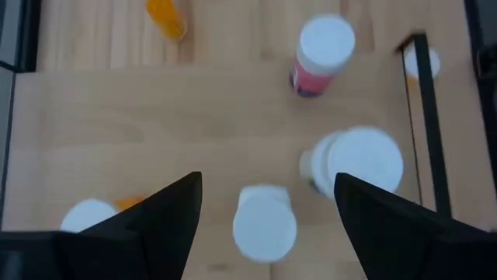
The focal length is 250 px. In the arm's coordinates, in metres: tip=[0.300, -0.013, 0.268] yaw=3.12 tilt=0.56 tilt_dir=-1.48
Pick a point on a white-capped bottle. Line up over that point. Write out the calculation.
White-capped bottle: pixel (265, 225)
Where the gripper would land: (271, 189)
Error right in the picture: about -0.005 m
Error up in the picture: about -0.022 m
Picture right, in the arm's axes = (cos(yaw), sin(yaw)) = (cos(3.12), sin(3.12)) = (-1.000, 0.022)
Picture up, in the arm's axes = (-sin(yaw), cos(yaw)) = (-0.022, -1.000)
Move = error right * picture right + error up * picture up = -0.005 * (-1.000, 0.022) + (-0.022) * (-0.022, -1.000) = (0.005, 0.022) m
Target = tip + move = (0.300, -0.013) + (0.005, 0.022) = (0.305, 0.009) m
Distance to move = sqrt(0.005^2 + 0.022^2) = 0.023 m
Lined up before moving (within 0.02 m)? 0.023 >= 0.02, so no
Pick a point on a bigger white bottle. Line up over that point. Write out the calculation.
Bigger white bottle: pixel (353, 159)
Where the gripper would land: (271, 189)
Error right in the picture: about 0.047 m
Error up in the picture: about 0.016 m
Picture right, in the arm's axes = (cos(yaw), sin(yaw)) = (cos(3.12), sin(3.12)) = (-1.000, 0.022)
Picture up, in the arm's axes = (-sin(yaw), cos(yaw)) = (-0.022, -1.000)
Move = error right * picture right + error up * picture up = 0.047 * (-1.000, 0.022) + 0.016 * (-0.022, -1.000) = (-0.047, -0.015) m
Target = tip + move = (0.300, -0.013) + (-0.047, -0.015) = (0.253, -0.028) m
Distance to move = sqrt((-0.047)^2 + (-0.015)^2) = 0.049 m
Lined up before moving (within 0.02 m)? 0.049 >= 0.02, so no
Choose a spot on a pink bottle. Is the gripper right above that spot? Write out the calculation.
Pink bottle: pixel (322, 50)
Where the gripper would land: (271, 189)
Error right in the picture: about 0.037 m
Error up in the picture: about 0.095 m
Picture right, in the arm's axes = (cos(yaw), sin(yaw)) = (cos(3.12), sin(3.12)) = (-1.000, 0.022)
Picture up, in the arm's axes = (-sin(yaw), cos(yaw)) = (-0.022, -1.000)
Move = error right * picture right + error up * picture up = 0.037 * (-1.000, 0.022) + 0.095 * (-0.022, -1.000) = (-0.039, -0.094) m
Target = tip + move = (0.300, -0.013) + (-0.039, -0.094) = (0.261, -0.107) m
Distance to move = sqrt((-0.039)^2 + (-0.094)^2) = 0.102 m
Lined up (within 0.02 m)? 0.102 >= 0.02, so no
